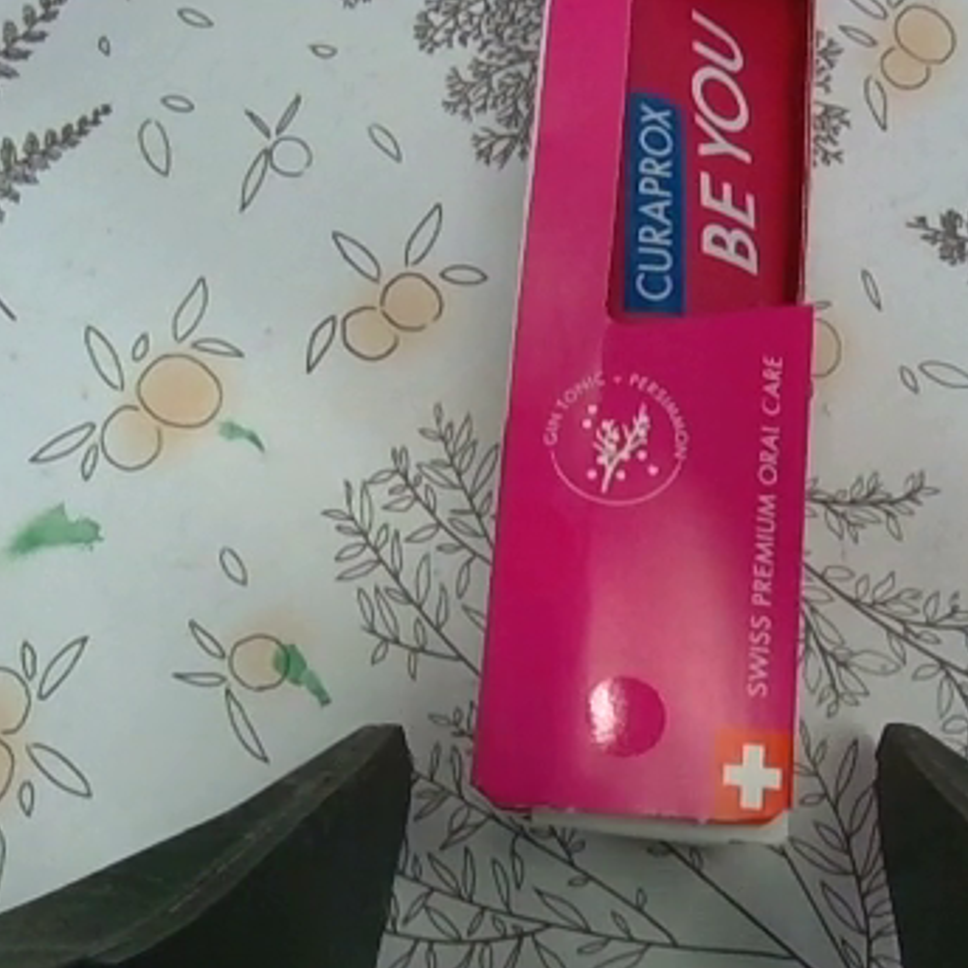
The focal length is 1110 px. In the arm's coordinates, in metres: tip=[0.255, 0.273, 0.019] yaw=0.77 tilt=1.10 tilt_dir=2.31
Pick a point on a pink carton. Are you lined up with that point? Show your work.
Pink carton: pixel (637, 699)
Where the gripper would land if lowered straight down: (637, 754)
Gap right in the picture ≈ -0.001 m
Gap up in the picture ≈ 0.004 m
Picture right, in the arm's axes = (cos(yaw), sin(yaw)) = (cos(0.77), sin(0.77)) = (0.718, 0.696)
Picture up, in the arm's axes = (-sin(yaw), cos(yaw)) = (-0.696, 0.718)
Move = gap right × picture right + gap up × picture up = -0.001 × (0.718, 0.696) + 0.004 × (-0.696, 0.718) = (-0.004, 0.002) m
Goal = tip + move = (0.255, 0.273) + (-0.004, 0.002) = (0.251, 0.275) m
Distance to move = √((-0.004)² + 0.002²) = 0.004 m
Lined up (within 0.02 m)? 0.004 < 0.02, so yes
